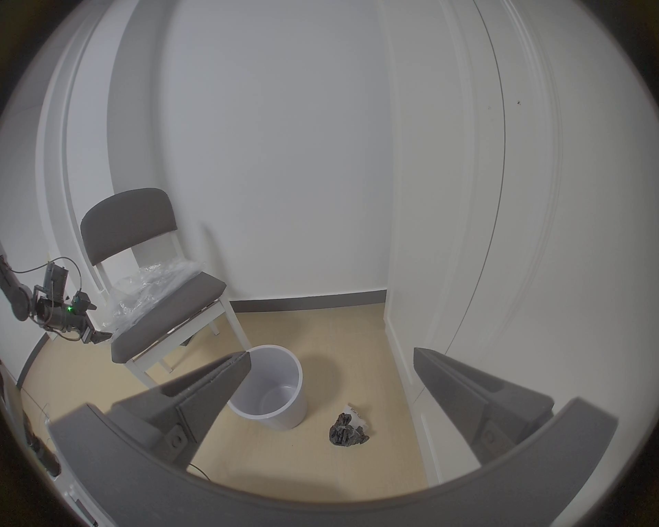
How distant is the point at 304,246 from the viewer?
0.829 meters

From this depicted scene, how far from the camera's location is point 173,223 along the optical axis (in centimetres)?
57.3

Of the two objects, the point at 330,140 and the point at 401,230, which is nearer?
the point at 401,230

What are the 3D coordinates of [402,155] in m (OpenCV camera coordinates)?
(0.194, -0.289, 0.411)

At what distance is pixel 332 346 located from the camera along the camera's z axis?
2.509 feet

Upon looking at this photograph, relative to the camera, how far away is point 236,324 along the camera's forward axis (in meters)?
0.552

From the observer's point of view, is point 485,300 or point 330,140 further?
point 330,140

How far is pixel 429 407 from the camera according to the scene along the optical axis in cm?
32.5

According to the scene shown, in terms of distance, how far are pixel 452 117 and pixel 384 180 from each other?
0.517 m

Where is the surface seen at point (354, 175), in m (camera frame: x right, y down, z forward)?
(0.103, -0.364, 0.688)

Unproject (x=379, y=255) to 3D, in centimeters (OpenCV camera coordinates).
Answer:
(24.7, -3.9, 86.1)

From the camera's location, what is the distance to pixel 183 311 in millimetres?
377

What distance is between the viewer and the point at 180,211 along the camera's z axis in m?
0.713

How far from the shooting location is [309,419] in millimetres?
481

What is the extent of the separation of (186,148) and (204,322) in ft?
2.513

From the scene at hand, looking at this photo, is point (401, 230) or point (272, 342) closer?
point (401, 230)

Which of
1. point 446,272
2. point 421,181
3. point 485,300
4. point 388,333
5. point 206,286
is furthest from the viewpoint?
point 388,333

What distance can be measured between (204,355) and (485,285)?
1.083 m

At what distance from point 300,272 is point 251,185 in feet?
1.556

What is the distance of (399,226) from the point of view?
1.670 ft

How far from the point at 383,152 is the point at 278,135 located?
0.431m

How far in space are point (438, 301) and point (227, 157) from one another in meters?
0.897

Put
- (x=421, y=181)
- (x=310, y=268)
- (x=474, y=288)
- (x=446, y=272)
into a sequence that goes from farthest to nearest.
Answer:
(x=310, y=268)
(x=421, y=181)
(x=446, y=272)
(x=474, y=288)
